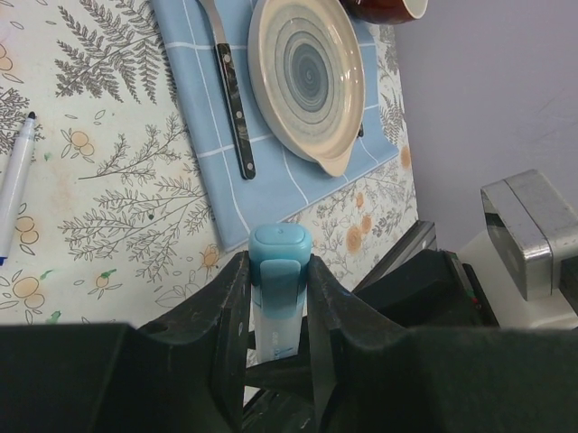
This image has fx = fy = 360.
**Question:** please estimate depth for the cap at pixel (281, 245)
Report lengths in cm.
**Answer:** 13.2 cm

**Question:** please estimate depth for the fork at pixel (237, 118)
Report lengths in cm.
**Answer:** 30.5 cm

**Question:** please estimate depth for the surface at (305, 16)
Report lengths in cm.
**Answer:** 37.1 cm

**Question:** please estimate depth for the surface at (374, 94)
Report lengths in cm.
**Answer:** 51.1 cm

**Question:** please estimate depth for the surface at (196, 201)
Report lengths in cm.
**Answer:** 29.1 cm

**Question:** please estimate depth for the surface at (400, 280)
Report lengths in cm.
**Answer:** 19.0 cm

